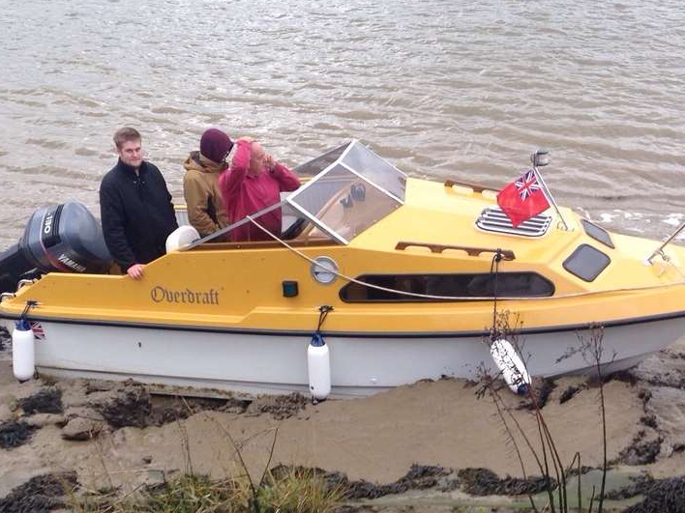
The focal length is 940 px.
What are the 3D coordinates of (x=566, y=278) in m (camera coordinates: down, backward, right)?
(0.14, -6.06, 1.46)

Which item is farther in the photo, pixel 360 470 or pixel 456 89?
pixel 456 89

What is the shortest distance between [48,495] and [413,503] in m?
2.13

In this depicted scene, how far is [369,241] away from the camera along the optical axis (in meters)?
6.32

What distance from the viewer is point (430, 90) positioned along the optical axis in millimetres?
13478

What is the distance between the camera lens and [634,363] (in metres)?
6.35

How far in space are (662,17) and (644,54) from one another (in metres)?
1.92

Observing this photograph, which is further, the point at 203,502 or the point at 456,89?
the point at 456,89

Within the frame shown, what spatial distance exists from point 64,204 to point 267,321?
196 cm

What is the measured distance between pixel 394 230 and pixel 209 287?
52.6 inches

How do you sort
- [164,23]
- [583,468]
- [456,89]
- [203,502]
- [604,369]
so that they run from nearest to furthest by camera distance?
[203,502] < [583,468] < [604,369] < [456,89] < [164,23]

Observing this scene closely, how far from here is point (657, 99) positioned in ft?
42.1

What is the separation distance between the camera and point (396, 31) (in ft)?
52.4

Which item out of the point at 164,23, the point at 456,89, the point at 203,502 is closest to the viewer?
the point at 203,502

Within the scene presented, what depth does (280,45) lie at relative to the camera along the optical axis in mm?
15505

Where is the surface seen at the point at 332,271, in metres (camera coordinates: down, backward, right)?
(0.10, -6.29, -0.07)

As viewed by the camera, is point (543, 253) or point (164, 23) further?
point (164, 23)

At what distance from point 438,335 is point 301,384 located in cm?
110

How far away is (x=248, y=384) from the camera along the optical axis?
673 centimetres

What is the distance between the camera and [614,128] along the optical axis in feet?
39.4

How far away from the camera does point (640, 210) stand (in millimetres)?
10108

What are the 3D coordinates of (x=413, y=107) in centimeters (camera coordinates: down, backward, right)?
(-207, -1298, 99)

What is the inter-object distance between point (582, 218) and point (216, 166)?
270 centimetres
